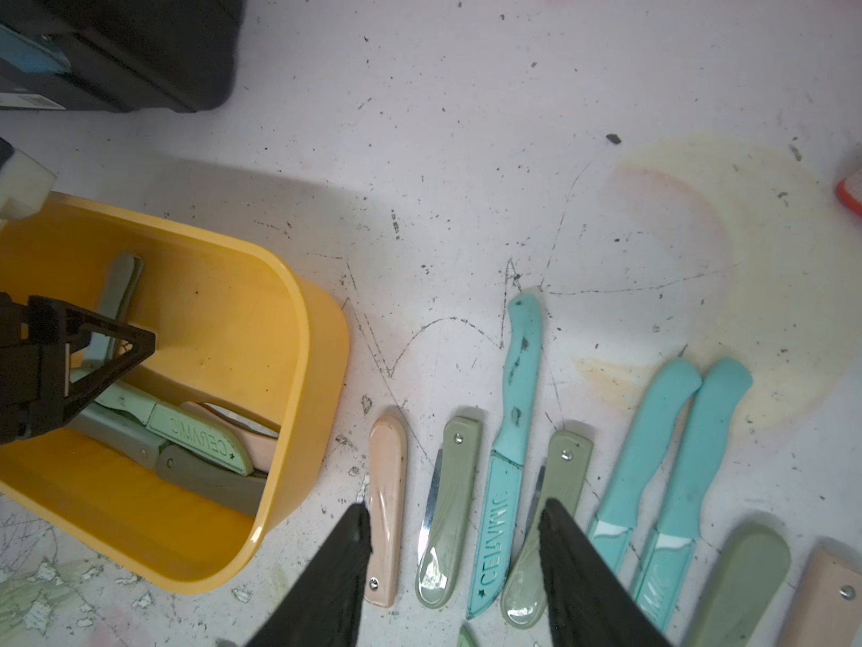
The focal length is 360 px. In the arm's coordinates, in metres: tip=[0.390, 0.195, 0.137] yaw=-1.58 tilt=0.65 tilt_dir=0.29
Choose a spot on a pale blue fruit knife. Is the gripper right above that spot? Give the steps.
Pale blue fruit knife: pixel (492, 560)
Spot straight below the gripper: (494, 448)
Gap right in the picture ≈ -0.002 m
Gap up in the picture ≈ -0.057 m
Picture right, in the arm's axes = (cos(yaw), sin(yaw)) = (cos(-1.58), sin(-1.58)) = (-0.009, -1.000)
Picture up, in the arm's axes = (-sin(yaw), cos(yaw)) = (1.000, -0.009)
Move = gap right × picture right + gap up × picture up = -0.002 × (-0.009, -1.000) + (-0.057) × (1.000, -0.009) = (-0.057, 0.003) m
Goal = tip + move = (0.390, 0.195) + (-0.057, 0.003) = (0.333, 0.198) m
Distance to move = √((-0.057)² + 0.003²) = 0.057 m
Lined up (within 0.02 m)? 0.057 ≥ 0.02, so no
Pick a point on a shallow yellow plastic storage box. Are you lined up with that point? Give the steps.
Shallow yellow plastic storage box: pixel (248, 327)
Spot straight below the gripper: (494, 448)
Gap right in the picture ≈ -0.172 m
Gap up in the picture ≈ 0.066 m
Picture right, in the arm's axes = (cos(yaw), sin(yaw)) = (cos(-1.58), sin(-1.58)) = (-0.009, -1.000)
Picture up, in the arm's axes = (-sin(yaw), cos(yaw)) = (1.000, -0.009)
Move = gap right × picture right + gap up × picture up = -0.172 × (-0.009, -1.000) + 0.066 × (1.000, -0.009) = (0.068, 0.171) m
Goal = tip + move = (0.390, 0.195) + (0.068, 0.171) = (0.458, 0.366) m
Distance to move = √(0.068² + 0.171²) = 0.184 m
Lined up (within 0.02 m)? 0.184 ≥ 0.02, so no
